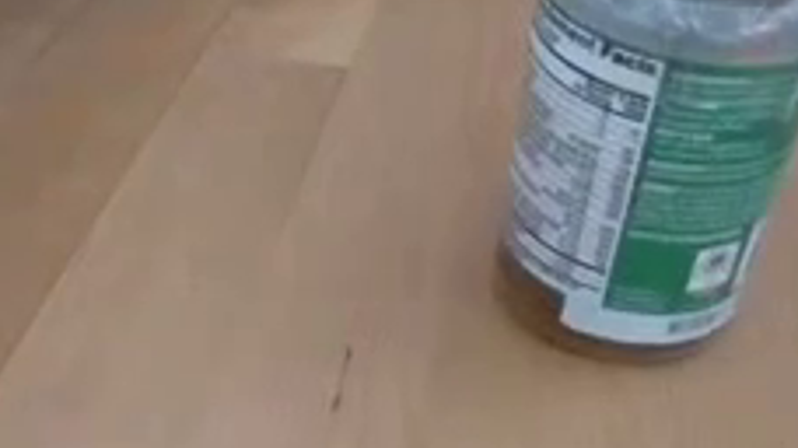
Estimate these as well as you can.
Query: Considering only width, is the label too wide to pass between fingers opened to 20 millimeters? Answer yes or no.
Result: yes
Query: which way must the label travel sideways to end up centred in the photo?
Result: left
